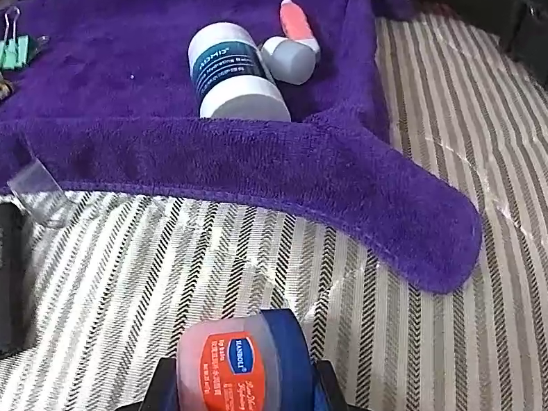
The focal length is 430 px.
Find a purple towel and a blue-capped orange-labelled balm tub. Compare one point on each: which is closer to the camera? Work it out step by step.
Purple towel: at (106, 106), depth ≈ 22.3 cm
Blue-capped orange-labelled balm tub: at (245, 373), depth ≈ 10.7 cm
Depths: 10.7 < 22.3
Closer: blue-capped orange-labelled balm tub
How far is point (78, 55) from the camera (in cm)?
27.5
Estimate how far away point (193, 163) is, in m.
0.158
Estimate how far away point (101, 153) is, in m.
0.165
